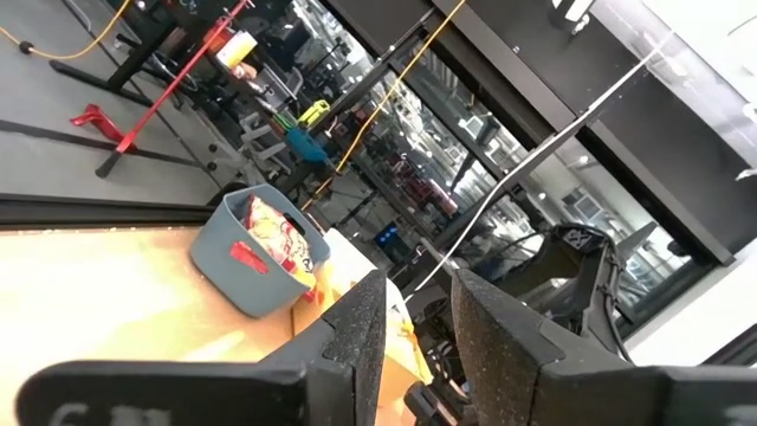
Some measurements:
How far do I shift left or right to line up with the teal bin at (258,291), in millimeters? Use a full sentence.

The left/right displacement of the teal bin at (258,291) relative to the tool tip is 153mm to the left.

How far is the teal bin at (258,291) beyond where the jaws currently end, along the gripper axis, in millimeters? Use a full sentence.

The axial distance from the jaws to the teal bin at (258,291) is 285mm.

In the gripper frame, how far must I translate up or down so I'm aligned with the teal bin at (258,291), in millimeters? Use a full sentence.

Aligning the fingers with the teal bin at (258,291), as seen in the wrist camera, takes a vertical move of 174mm down.

